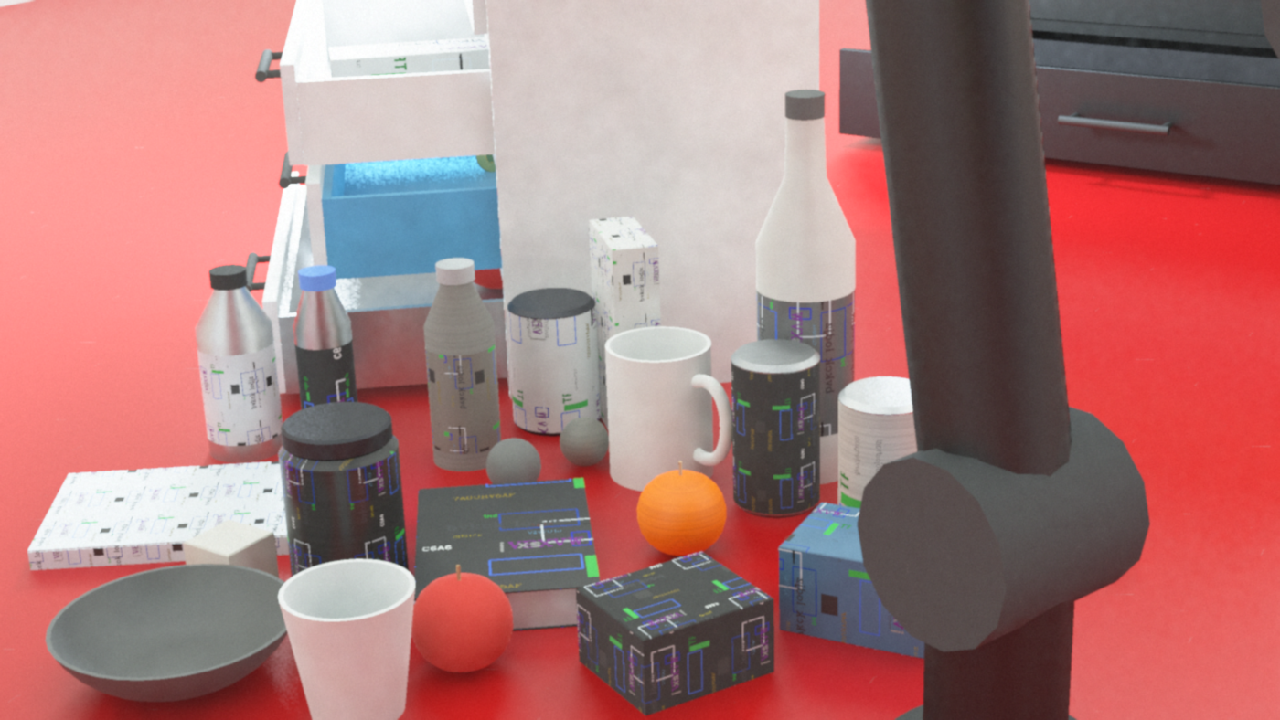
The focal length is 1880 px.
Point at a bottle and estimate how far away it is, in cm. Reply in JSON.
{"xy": [809, 266], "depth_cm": 140.2}
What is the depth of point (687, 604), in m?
1.167
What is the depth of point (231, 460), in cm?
154.3
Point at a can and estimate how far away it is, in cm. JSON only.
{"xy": [775, 428], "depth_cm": 137.8}
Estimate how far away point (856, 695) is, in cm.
116.0
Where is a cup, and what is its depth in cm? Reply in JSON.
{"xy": [351, 649], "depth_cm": 110.7}
